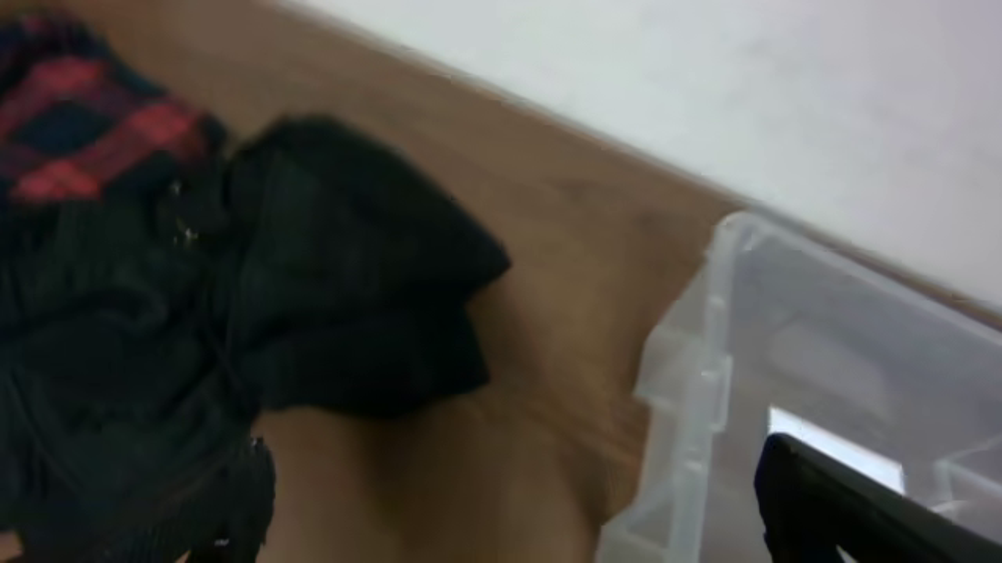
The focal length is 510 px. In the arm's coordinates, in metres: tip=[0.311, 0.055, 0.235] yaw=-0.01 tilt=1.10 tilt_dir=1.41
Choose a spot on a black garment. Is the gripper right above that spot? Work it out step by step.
Black garment: at (315, 282)
Spot straight below the gripper: below the picture
Offset right in the picture ≈ -0.067 m
Offset up in the picture ≈ 0.151 m
Picture right, in the arm's axes = (cos(yaw), sin(yaw)) = (cos(-0.01), sin(-0.01)) = (1.000, -0.010)
Picture up, in the arm's axes = (-sin(yaw), cos(yaw)) = (0.010, 1.000)
Move = offset right × picture right + offset up × picture up = -0.067 × (1.000, -0.010) + 0.151 × (0.010, 1.000) = (-0.065, 0.152) m
Target = tip + move = (0.311, 0.055) + (-0.065, 0.152) = (0.246, 0.207) m
Length of the move = √((-0.065)² + 0.152²) = 0.165 m
Lined up (within 0.02 m)? 0.165 ≥ 0.02, so no
